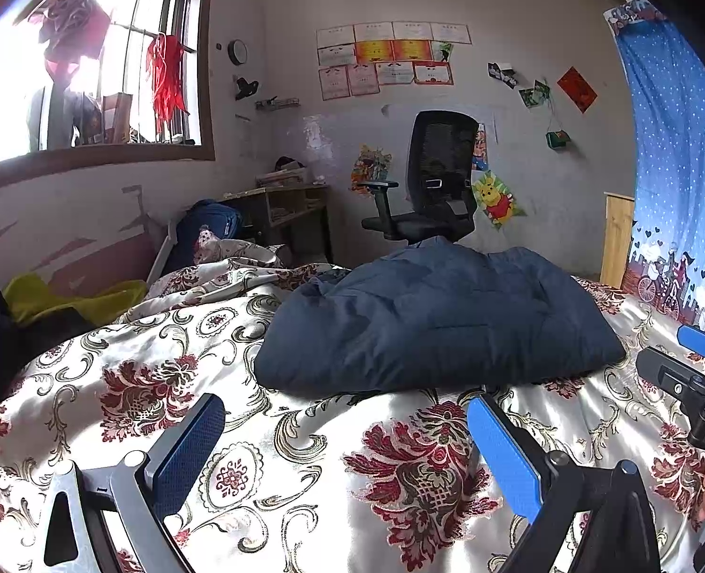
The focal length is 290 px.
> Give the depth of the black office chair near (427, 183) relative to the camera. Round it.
roughly 46 inches
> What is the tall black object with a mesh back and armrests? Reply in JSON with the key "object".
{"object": "office chair"}
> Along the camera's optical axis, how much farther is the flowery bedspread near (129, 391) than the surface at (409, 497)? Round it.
roughly 5 inches
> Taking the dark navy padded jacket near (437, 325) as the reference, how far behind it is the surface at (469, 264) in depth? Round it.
roughly 4 inches
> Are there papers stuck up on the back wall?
Yes, there are.
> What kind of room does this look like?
It looks like a bedroom, seen from over a bed.
